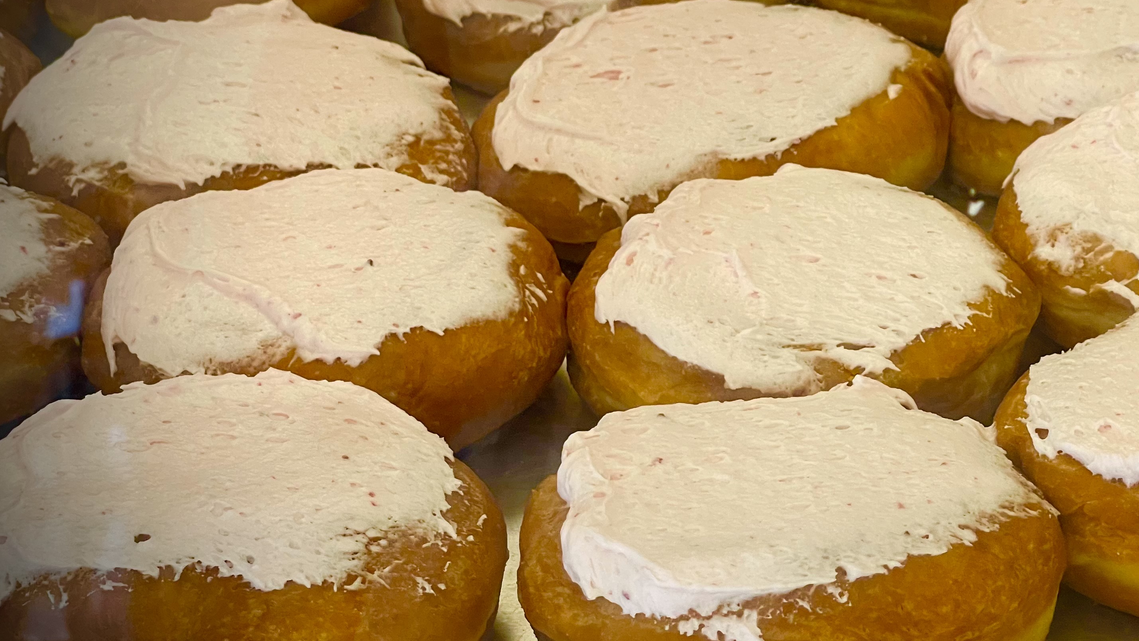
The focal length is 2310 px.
- depth of the frosted pastry at pixel (x=789, y=556)
- About 40.6cm
